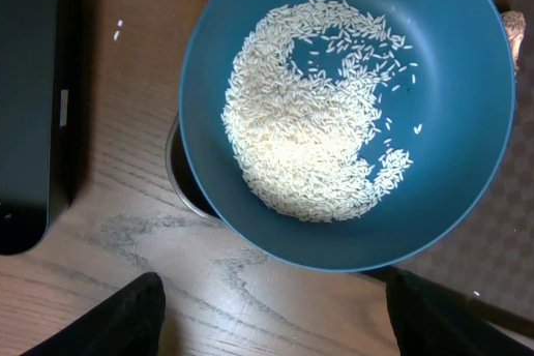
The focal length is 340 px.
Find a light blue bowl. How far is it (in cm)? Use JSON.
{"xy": [458, 100], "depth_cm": 22.9}
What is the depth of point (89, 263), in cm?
25.3
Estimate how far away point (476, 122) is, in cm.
22.1
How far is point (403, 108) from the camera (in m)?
0.24
